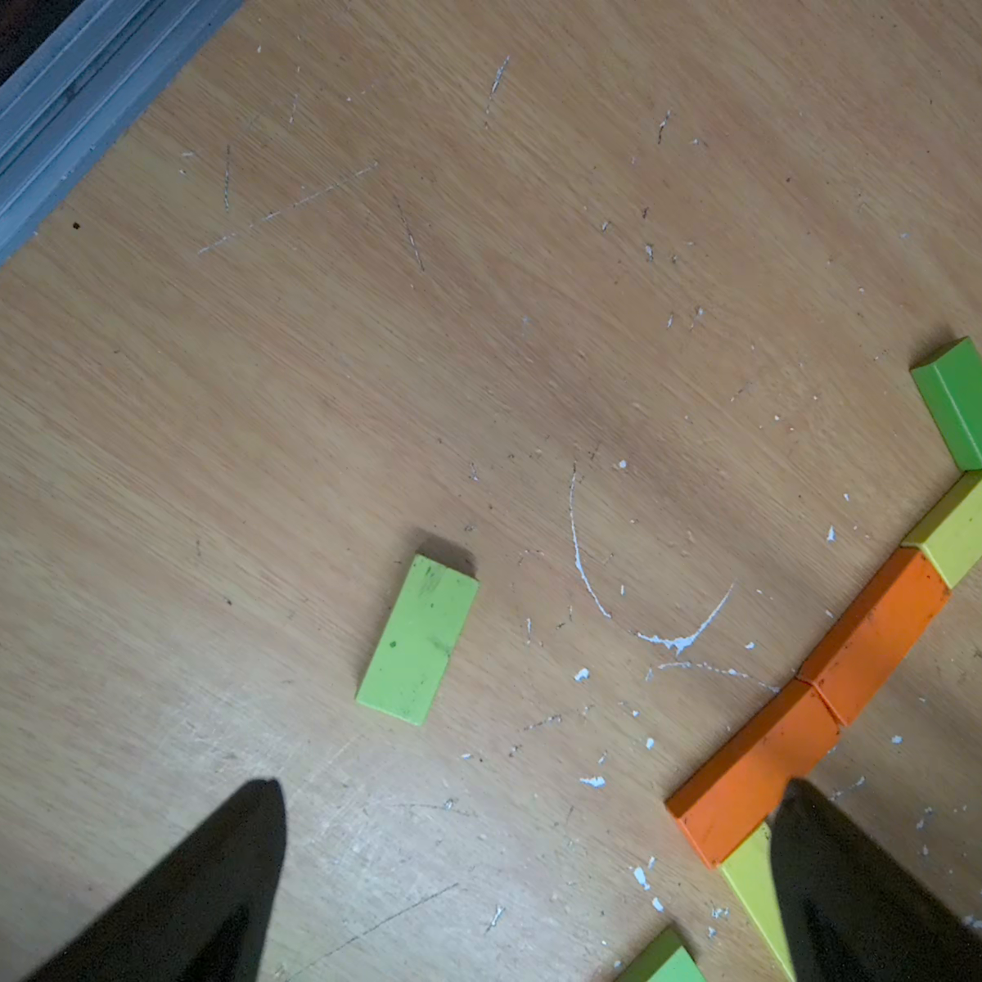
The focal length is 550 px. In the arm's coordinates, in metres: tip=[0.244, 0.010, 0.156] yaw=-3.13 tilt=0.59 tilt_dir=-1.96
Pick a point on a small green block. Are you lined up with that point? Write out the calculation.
Small green block: pixel (434, 601)
Where the gripper would land: (431, 648)
Error right in the picture ≈ 0.001 m
Error up in the picture ≈ 0.018 m
Picture right, in the arm's axes = (cos(yaw), sin(yaw)) = (cos(-3.13), sin(-3.13)) = (-1.000, -0.012)
Picture up, in the arm's axes = (-sin(yaw), cos(yaw)) = (0.012, -1.000)
Move = error right * picture right + error up * picture up = 0.001 * (-1.000, -0.012) + 0.018 * (0.012, -1.000) = (-0.001, -0.018) m
Goal = tip + move = (0.244, 0.010) + (-0.001, -0.018) = (0.243, -0.008) m
Length of the move = sqrt((-0.001)^2 + (-0.018)^2) = 0.018 m
Lined up (within 0.02 m)? 0.018 < 0.02, so yes
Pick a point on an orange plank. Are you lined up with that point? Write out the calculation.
Orange plank: pixel (728, 795)
Where the gripper would land: (431, 648)
Error right in the picture ≈ 0.139 m
Error up in the picture ≈ -0.071 m
Picture right, in the arm's axes = (cos(yaw), sin(yaw)) = (cos(-3.13), sin(-3.13)) = (-1.000, -0.012)
Picture up, in the arm's axes = (-sin(yaw), cos(yaw)) = (0.012, -1.000)
Move = error right * picture right + error up * picture up = 0.139 * (-1.000, -0.012) + (-0.071) * (0.012, -1.000) = (-0.140, 0.069) m
Goal = tip + move = (0.244, 0.010) + (-0.140, 0.069) = (0.104, 0.079) m
Length of the move = sqrt((-0.140)^2 + 0.069^2) = 0.156 m
Lined up (within 0.02 m)? 0.156 >= 0.02, so no
